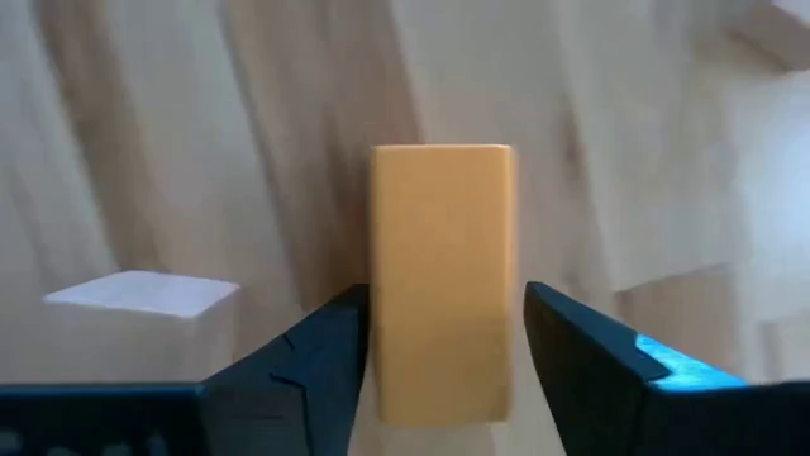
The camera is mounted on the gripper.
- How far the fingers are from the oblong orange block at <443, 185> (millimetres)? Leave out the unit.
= 37
